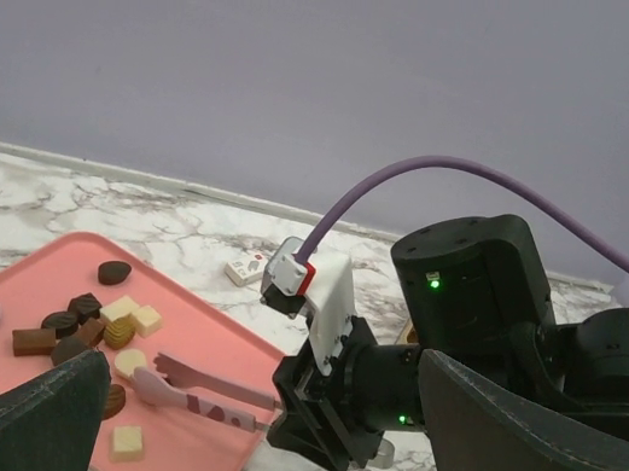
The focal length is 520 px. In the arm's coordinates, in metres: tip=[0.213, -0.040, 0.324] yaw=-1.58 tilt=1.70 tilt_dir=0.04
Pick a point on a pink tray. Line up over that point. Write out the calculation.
Pink tray: at (198, 452)
Going straight down, the gripper lands: below the image
Gap right in the image ~ 0.033 m
Gap up in the image ~ 0.156 m
Image right, in the arm's axes = (cos(yaw), sin(yaw)) = (cos(-1.58), sin(-1.58)) = (-0.009, -1.000)
Image up, in the arm's axes = (-sin(yaw), cos(yaw)) = (1.000, -0.009)
Move = gap right * image right + gap up * image up = 0.033 * (-0.009, -1.000) + 0.156 * (1.000, -0.009) = (0.156, -0.034) m
Goal = tip + move = (0.213, -0.040) + (0.156, -0.034) = (0.369, -0.074) m
Length of the move = sqrt(0.156**2 + (-0.034)**2) = 0.160 m
Already lined up (within 0.02 m)? 0.160 >= 0.02, so no
